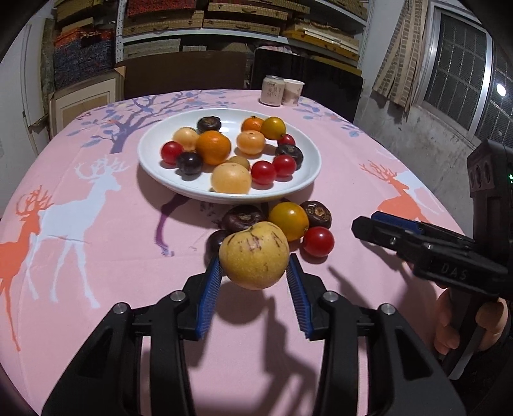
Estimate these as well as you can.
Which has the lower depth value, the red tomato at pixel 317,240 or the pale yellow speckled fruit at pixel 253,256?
The pale yellow speckled fruit.
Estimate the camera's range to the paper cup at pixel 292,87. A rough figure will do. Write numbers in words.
Fifty centimetres.
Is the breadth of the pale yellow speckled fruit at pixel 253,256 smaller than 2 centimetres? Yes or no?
No.
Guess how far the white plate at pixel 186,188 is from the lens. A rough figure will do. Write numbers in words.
Seventeen centimetres.
